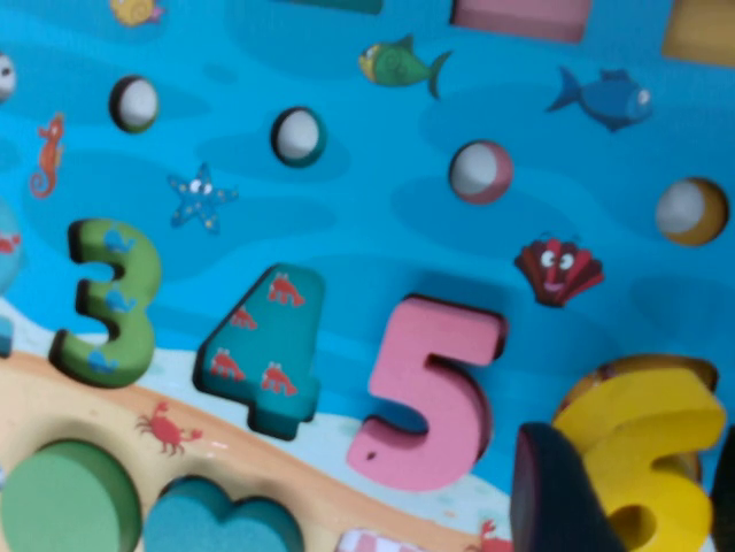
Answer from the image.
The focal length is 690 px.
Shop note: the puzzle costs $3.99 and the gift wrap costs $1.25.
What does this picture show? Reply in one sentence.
It shows a colourful children's puzzle board with an underwater scene, holding chunky number and shape pieces.
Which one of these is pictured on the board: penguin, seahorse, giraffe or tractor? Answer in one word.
Seahorse
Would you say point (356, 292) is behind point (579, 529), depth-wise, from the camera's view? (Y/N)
Y.
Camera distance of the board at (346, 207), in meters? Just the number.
0.141
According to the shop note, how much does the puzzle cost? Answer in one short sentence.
The puzzle costs $3.99.
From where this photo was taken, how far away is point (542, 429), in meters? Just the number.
0.110
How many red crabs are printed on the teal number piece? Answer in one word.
Four
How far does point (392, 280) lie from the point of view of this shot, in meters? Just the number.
0.140
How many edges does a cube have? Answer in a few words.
Twelve edges
